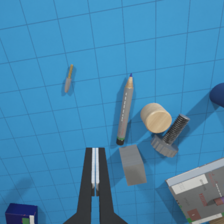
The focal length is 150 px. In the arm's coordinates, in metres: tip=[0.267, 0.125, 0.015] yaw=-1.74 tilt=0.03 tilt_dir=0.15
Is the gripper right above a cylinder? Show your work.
Cylinder: pixel (155, 118)
Spot straight below the gripper: (95, 107)
Offset right in the image ≈ 0.078 m
Offset up in the image ≈ -0.003 m
Image right, in the arm's axes = (cos(yaw), sin(yaw)) = (cos(-1.74), sin(-1.74)) = (-0.168, -0.986)
Image up, in the arm's axes = (-sin(yaw), cos(yaw)) = (0.986, -0.168)
Move = offset right × image right + offset up × image up = 0.078 × (-0.168, -0.986) + (-0.003) × (0.986, -0.168) = (-0.016, -0.076) m
Goal = tip + move = (0.267, 0.125) + (-0.016, -0.076) = (0.251, 0.049) m
Length of the move = √((-0.016)² + (-0.076)²) = 0.078 m
Lined up (within 0.02 m)? 0.078 ≥ 0.02, so no
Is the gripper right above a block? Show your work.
Block: pixel (132, 165)
Spot straight below the gripper: (95, 107)
Offset right in the image ≈ 0.052 m
Offset up in the image ≈ -0.069 m
Image right, in the arm's axes = (cos(yaw), sin(yaw)) = (cos(-1.74), sin(-1.74)) = (-0.168, -0.986)
Image up, in the arm's axes = (-sin(yaw), cos(yaw)) = (0.986, -0.168)
Move = offset right × image right + offset up × image up = 0.052 × (-0.168, -0.986) + (-0.069) × (0.986, -0.168) = (-0.077, -0.040) m
Goal = tip + move = (0.267, 0.125) + (-0.077, -0.040) = (0.190, 0.085) m
Length of the move = √((-0.077)² + (-0.040)²) = 0.087 m
Lined up (within 0.02 m)? 0.087 ≥ 0.02, so no
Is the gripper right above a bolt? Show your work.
Bolt: pixel (169, 137)
Spot straight below the gripper: (95, 107)
Offset right in the image ≈ 0.105 m
Offset up in the image ≈ -0.035 m
Image right, in the arm's axes = (cos(yaw), sin(yaw)) = (cos(-1.74), sin(-1.74)) = (-0.168, -0.986)
Image up, in the arm's axes = (-sin(yaw), cos(yaw)) = (0.986, -0.168)
Move = offset right × image right + offset up × image up = 0.105 × (-0.168, -0.986) + (-0.035) × (0.986, -0.168) = (-0.052, -0.098) m
Goal = tip + move = (0.267, 0.125) + (-0.052, -0.098) = (0.215, 0.027) m
Length of the move = √((-0.052)² + (-0.098)²) = 0.111 m
Lined up (within 0.02 m)? 0.111 ≥ 0.02, so no
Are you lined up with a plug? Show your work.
Plug: pixel (68, 80)
Spot straight below the gripper: (95, 107)
Offset right in the image ≈ -0.036 m
Offset up in the image ≈ 0.042 m
Image right, in the arm's axes = (cos(yaw), sin(yaw)) = (cos(-1.74), sin(-1.74)) = (-0.168, -0.986)
Image up, in the arm's axes = (-sin(yaw), cos(yaw)) = (0.986, -0.168)
Move = offset right × image right + offset up × image up = -0.036 × (-0.168, -0.986) + 0.042 × (0.986, -0.168) = (0.047, 0.028) m
Goal = tip + move = (0.267, 0.125) + (0.047, 0.028) = (0.314, 0.153) m
Length of the move = √(0.047² + 0.028²) = 0.055 m
Lined up (within 0.02 m)? 0.055 ≥ 0.02, so no
